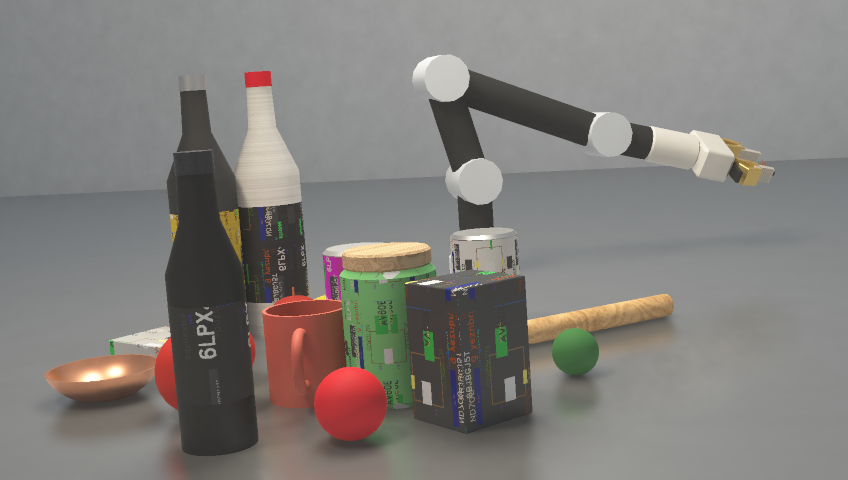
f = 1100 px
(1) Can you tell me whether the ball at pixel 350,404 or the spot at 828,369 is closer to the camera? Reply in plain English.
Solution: The closer one is the ball at pixel 350,404.
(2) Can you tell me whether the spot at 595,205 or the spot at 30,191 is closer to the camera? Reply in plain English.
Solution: The closer one is the spot at 595,205.
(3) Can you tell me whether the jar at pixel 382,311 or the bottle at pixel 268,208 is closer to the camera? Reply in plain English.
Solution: The closer one is the jar.
